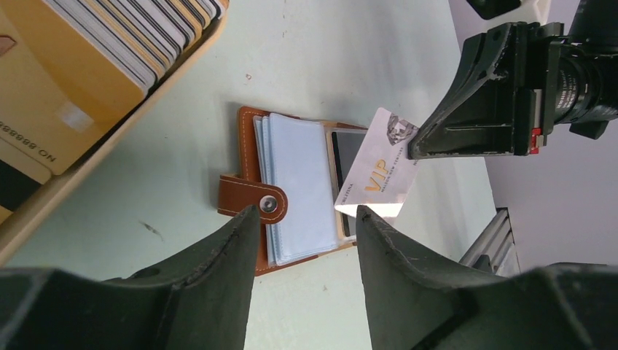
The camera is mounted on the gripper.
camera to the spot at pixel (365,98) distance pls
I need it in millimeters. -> about 317 millimetres
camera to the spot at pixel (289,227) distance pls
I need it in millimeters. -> about 204 millimetres
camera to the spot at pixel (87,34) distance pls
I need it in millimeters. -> about 101 millimetres
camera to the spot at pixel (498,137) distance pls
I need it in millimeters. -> about 246 millimetres
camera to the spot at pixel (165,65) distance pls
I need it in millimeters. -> about 120 millimetres
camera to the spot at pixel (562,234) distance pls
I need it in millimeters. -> about 601 millimetres
